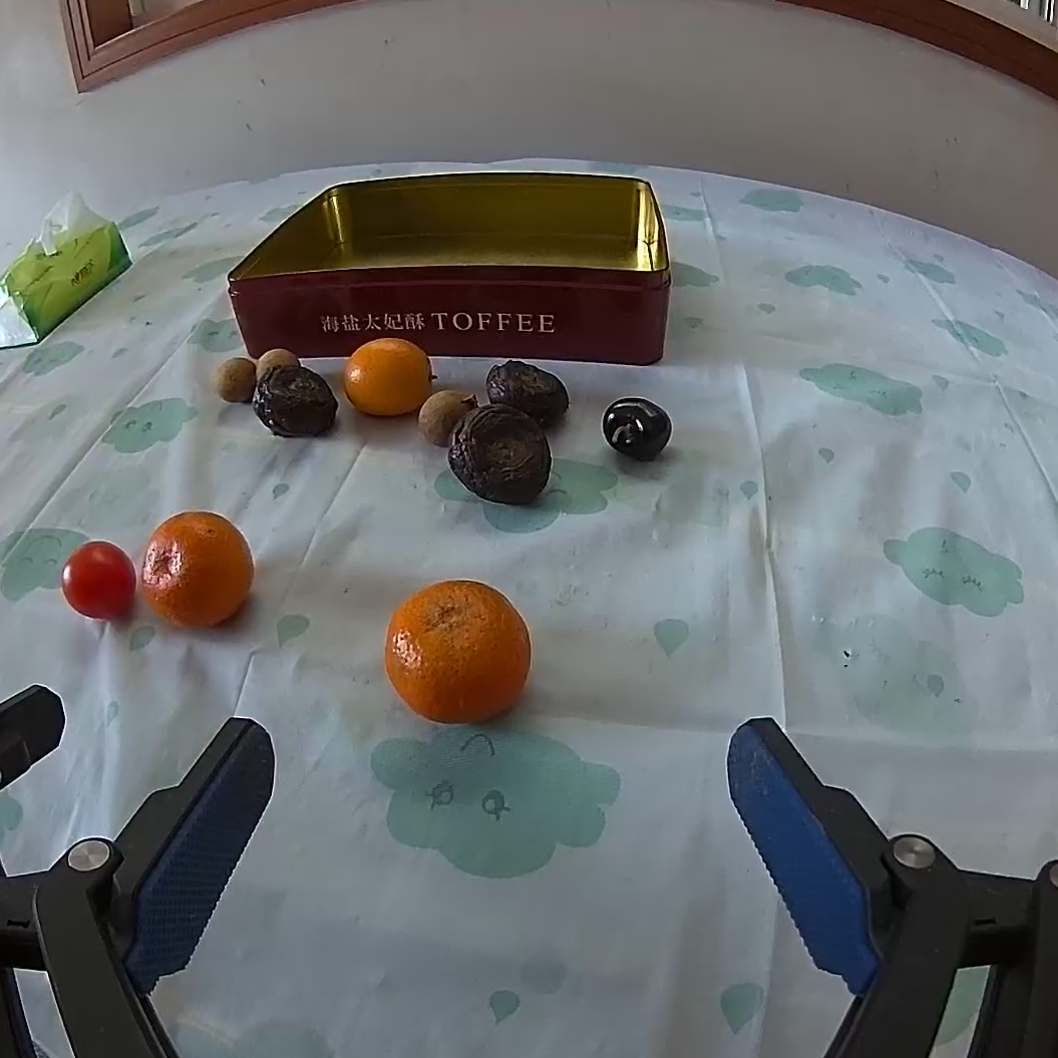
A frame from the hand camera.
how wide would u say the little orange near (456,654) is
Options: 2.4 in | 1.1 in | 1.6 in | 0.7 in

1.6 in

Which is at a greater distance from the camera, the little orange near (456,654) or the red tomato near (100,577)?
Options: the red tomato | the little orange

the red tomato

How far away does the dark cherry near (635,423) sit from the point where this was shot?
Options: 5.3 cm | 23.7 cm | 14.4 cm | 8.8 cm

23.7 cm

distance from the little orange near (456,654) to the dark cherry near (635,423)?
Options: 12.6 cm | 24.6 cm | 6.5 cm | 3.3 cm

12.6 cm

